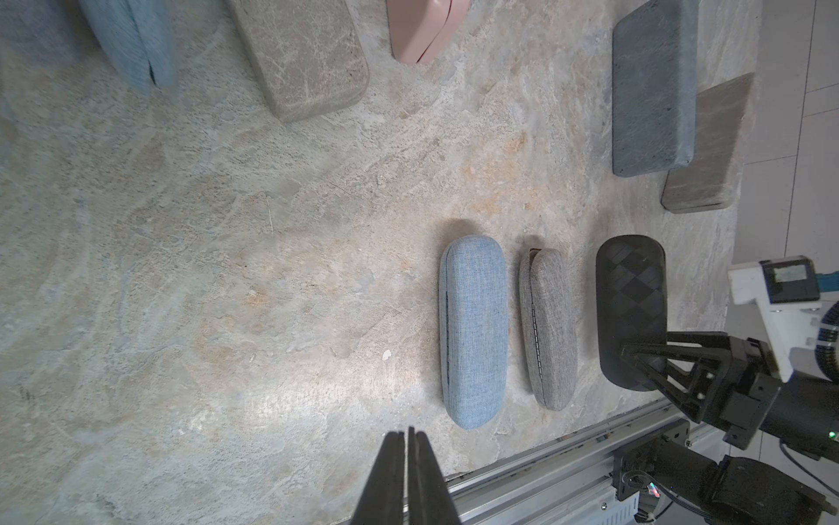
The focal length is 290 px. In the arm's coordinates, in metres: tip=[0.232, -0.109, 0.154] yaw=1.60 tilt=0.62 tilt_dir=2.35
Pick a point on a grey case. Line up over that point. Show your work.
Grey case: pixel (549, 329)
Going straight down, the gripper lands at: (321, 335)
Offset right in the image: about 0.202 m
Offset up in the image: about -0.010 m (as if seen from straight overhead; perspective puts the point's pixel above the landing spot)
Image right, in the arm's axes = (cos(yaw), sin(yaw)) = (cos(1.60), sin(1.60)) = (-0.029, 1.000)
Image up, in the arm's axes = (-sin(yaw), cos(yaw)) = (-1.000, -0.029)
Move = offset right * image right + offset up * image up = 0.202 * (-0.029, 1.000) + (-0.010) * (-1.000, -0.029) = (0.004, 0.202) m
Target = tip + move = (0.232, -0.109) + (0.004, 0.202) = (0.236, 0.093) m
Distance to move = sqrt(0.004^2 + 0.202^2) = 0.202 m
Lined up to begin with (within 0.02 m)? 0.202 >= 0.02, so no
